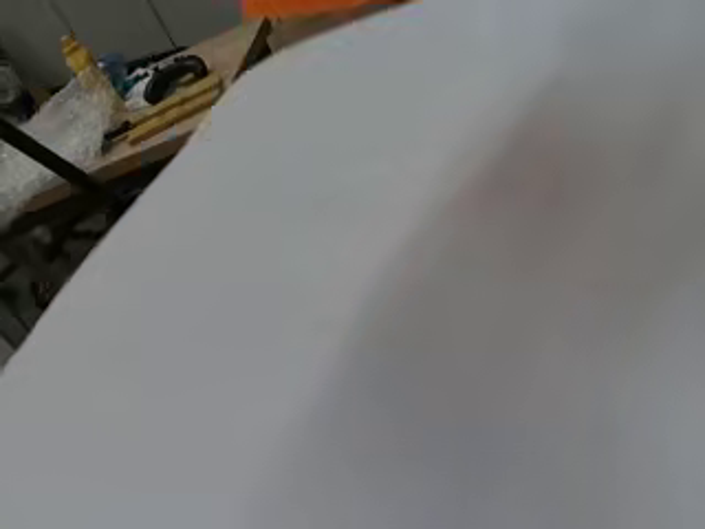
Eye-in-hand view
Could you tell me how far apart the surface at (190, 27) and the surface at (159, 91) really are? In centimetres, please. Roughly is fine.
50 centimetres
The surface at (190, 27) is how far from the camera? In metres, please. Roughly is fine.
1.39 metres
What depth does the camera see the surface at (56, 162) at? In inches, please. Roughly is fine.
33 inches
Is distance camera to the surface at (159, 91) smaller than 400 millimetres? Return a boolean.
false
